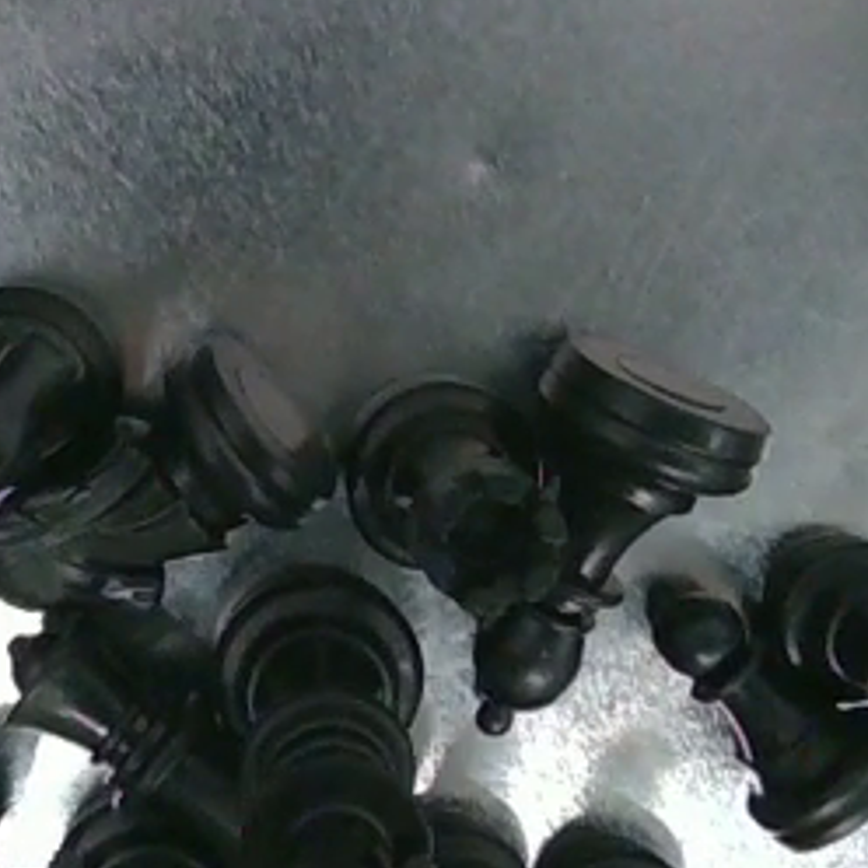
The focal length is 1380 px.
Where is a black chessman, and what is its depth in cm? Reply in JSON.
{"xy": [645, 442], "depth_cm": 11.4}
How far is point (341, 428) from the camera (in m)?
0.128
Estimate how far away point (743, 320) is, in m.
0.127
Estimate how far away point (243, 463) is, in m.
0.115
